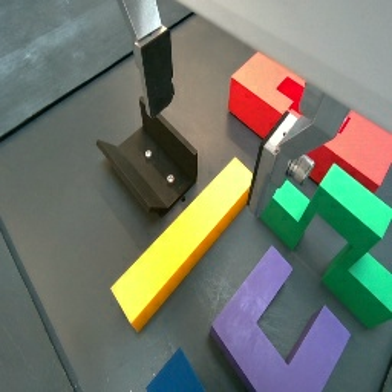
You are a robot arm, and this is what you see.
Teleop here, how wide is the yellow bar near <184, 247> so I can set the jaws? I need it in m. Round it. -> 0.05 m.
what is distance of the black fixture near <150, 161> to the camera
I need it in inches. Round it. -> 14 in.
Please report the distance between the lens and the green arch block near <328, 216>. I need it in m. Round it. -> 0.24 m.
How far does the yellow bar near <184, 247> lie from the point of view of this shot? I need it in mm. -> 270 mm.
